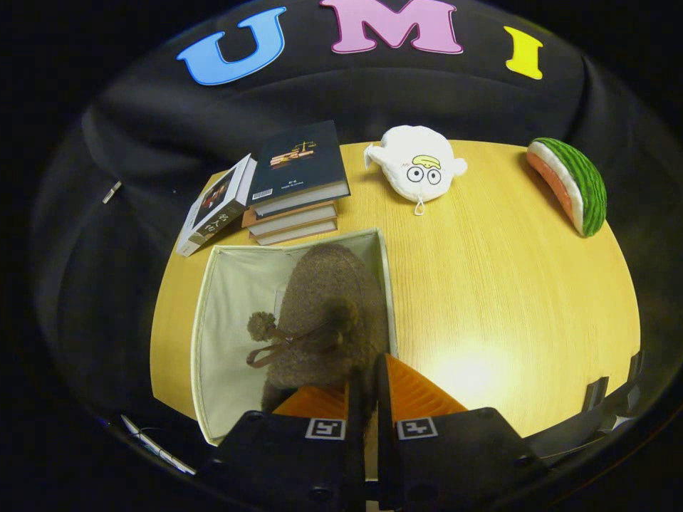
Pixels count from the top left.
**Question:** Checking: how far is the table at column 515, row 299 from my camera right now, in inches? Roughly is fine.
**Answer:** About 12 in from the camera.

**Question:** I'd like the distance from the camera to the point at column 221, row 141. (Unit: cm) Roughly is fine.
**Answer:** Roughly 59 cm.

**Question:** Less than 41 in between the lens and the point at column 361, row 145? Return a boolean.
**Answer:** true

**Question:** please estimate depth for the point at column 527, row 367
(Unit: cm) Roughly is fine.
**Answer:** 23 cm.

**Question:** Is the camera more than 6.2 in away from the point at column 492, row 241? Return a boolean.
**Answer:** true

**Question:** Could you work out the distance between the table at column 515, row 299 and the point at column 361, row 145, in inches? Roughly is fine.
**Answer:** Best guess: 22 in.

